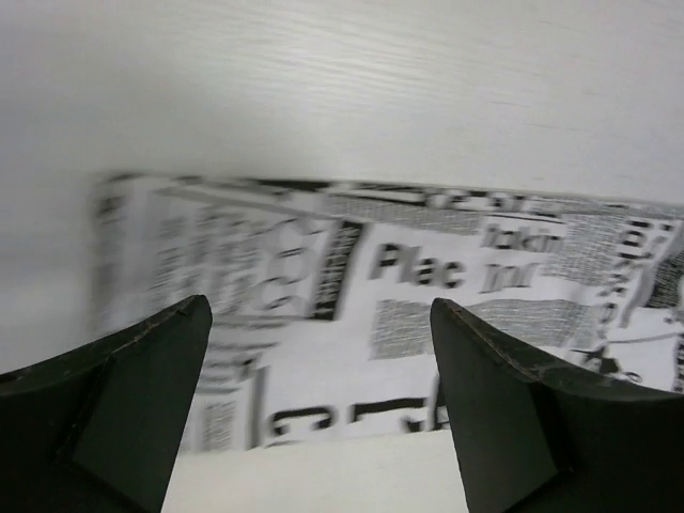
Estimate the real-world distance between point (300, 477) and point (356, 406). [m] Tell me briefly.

approx 0.059 meters

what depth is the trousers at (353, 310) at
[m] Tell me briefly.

Close to 0.229 meters.

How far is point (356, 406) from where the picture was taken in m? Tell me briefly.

0.258 meters, roughly.

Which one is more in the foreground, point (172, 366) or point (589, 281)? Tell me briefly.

Pretty sure it's point (172, 366).

